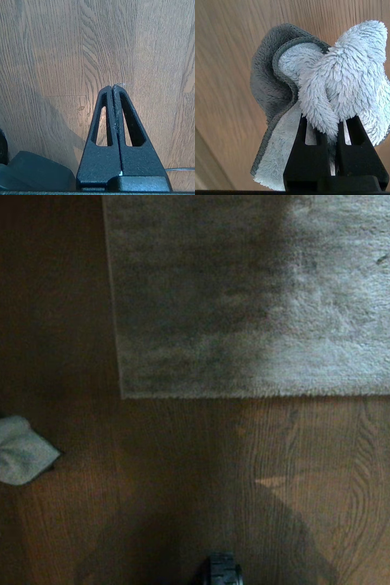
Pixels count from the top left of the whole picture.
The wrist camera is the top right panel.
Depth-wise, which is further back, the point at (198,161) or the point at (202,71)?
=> point at (198,161)
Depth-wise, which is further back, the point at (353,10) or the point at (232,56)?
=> point at (232,56)
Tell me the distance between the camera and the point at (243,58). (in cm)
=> 29.8
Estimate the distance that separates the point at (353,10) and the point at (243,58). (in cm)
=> 18.6
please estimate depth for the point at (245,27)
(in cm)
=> 27.4
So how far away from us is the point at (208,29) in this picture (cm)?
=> 28.2
